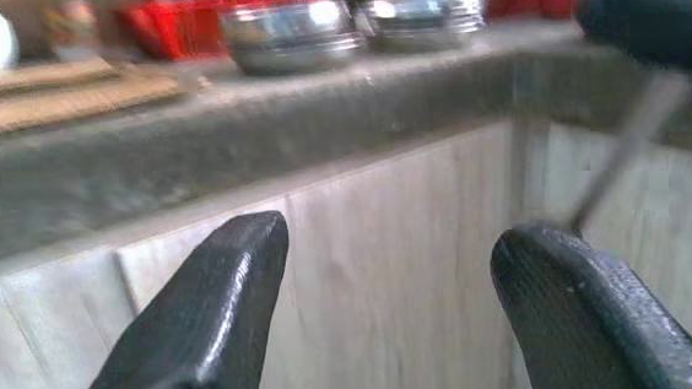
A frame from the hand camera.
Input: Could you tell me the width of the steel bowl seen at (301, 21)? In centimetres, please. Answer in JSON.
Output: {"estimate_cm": 3.5}
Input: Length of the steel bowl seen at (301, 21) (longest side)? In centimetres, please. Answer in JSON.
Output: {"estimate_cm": 13.3}
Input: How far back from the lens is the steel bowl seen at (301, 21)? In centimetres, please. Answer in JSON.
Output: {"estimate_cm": 49.2}
